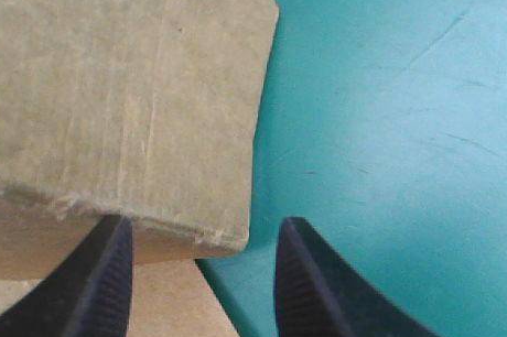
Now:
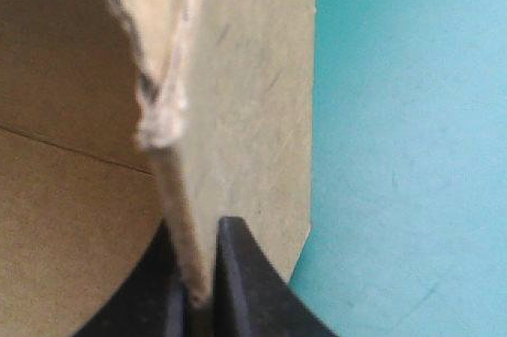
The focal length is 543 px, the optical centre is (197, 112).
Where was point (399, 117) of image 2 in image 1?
out of view
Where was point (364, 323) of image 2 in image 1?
[366, 60]
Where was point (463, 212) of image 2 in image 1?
out of view
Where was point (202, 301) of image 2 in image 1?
moved
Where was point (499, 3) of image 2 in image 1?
out of view
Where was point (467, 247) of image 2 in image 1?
out of view
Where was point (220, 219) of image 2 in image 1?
moved
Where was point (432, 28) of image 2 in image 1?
out of view
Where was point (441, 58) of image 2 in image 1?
out of view
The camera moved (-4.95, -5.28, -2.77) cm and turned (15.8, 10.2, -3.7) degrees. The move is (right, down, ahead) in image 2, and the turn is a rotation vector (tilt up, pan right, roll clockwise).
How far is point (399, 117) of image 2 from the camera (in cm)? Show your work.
Match in image 1: out of view, so can't triangulate
Estimated depth: about 29.0 cm
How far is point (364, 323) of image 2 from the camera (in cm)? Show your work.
Match in image 1: (366, 60)
Lens distortion: small
With the camera's turn undone = (366, 60) rotated by (-15.8, -10.2, 3.7) degrees = (264, 218)
Shift in y = 218 - 323 = -105 px
Pixels from centre = 218 - 112 = 106 px
Depth = (focal length * move down - pixels from centre * move ahead) / shift = (543 * (-5.28) - 106 * (-2.77)) / (-105) = (-2867.04 - (-293.62)) / (-105) = -2573.42 / (-105) = 24.5 cm
